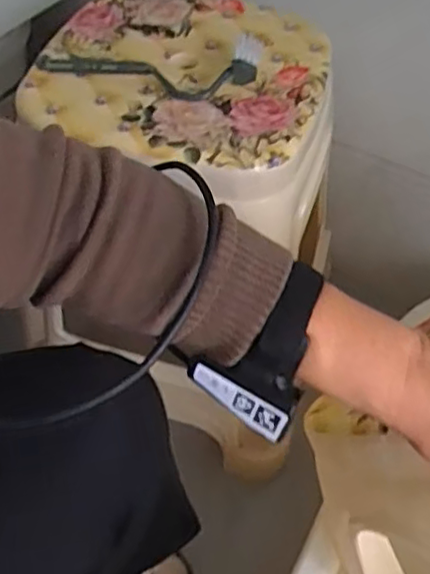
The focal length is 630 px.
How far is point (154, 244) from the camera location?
33.4 cm

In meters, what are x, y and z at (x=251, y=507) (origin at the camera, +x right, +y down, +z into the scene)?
(0.057, 0.335, 0.997)

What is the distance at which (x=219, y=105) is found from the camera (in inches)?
22.64

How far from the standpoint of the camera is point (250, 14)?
0.68 m

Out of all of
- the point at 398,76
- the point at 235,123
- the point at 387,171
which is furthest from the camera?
the point at 387,171

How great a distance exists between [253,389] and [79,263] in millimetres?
128

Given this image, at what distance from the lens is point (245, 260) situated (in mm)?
340

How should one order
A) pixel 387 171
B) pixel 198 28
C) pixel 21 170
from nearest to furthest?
1. pixel 21 170
2. pixel 198 28
3. pixel 387 171

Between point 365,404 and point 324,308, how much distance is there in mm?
58

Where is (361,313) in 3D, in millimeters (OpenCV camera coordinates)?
(83, 15, 356)

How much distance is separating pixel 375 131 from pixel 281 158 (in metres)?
0.36

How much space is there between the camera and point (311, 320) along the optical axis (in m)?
0.34

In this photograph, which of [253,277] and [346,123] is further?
[346,123]

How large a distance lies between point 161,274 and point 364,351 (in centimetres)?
11.9

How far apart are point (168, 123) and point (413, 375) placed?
32.1cm

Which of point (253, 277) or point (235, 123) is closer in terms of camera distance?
point (253, 277)

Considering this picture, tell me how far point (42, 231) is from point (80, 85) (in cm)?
31.3

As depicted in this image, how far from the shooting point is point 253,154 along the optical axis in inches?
20.93

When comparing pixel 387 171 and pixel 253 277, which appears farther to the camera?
pixel 387 171

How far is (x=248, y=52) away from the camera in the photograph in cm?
57.3

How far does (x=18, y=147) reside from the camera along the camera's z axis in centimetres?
31.1

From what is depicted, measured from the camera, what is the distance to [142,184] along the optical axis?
34.6cm

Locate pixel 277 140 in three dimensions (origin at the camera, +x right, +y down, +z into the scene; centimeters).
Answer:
(5.5, -12.8, 53.9)
